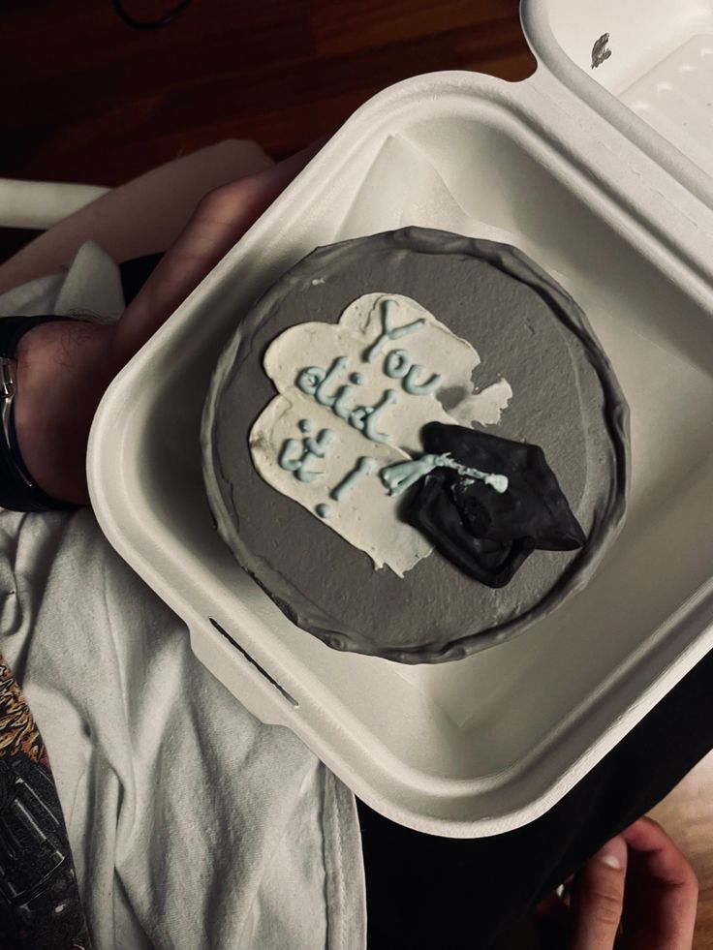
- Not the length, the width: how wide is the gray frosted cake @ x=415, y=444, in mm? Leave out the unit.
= 106
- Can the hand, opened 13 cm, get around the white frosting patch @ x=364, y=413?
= yes
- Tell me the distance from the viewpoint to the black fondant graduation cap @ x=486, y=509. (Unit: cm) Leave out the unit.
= 27.5
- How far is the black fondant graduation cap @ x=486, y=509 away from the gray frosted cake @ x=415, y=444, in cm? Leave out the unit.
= 2.6
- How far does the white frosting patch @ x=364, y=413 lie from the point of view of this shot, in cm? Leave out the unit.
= 28.6
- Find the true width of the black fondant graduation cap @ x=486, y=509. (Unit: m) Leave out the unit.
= 0.045
